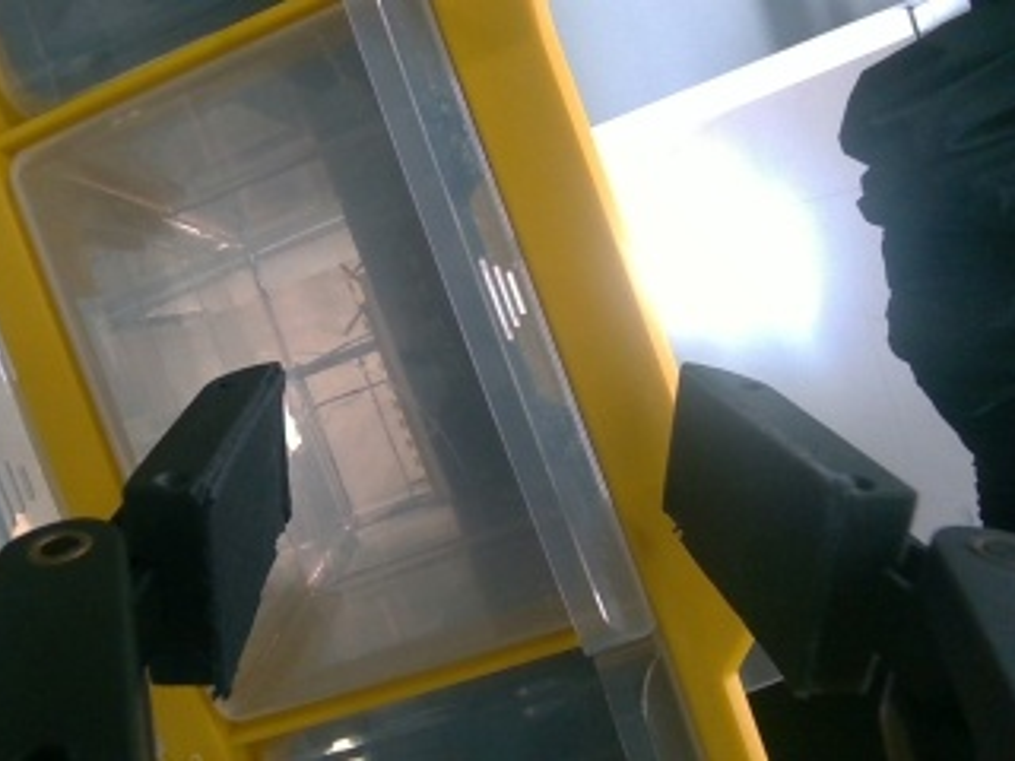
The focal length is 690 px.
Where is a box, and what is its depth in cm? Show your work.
Position in the image: (268, 156)
Edges: (210, 70), (435, 663)
Size in pixels = sqrt((435 - 210)**2 + (663 - 70)**2) = 634 px
Actual size ~ 11.7 cm
Depth = focal length * actual size / size in pixels = 690 * 11.7 / 634 = 12.7 cm
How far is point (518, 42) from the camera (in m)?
0.110
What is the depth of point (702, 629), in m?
0.111
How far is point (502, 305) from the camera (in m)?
0.111
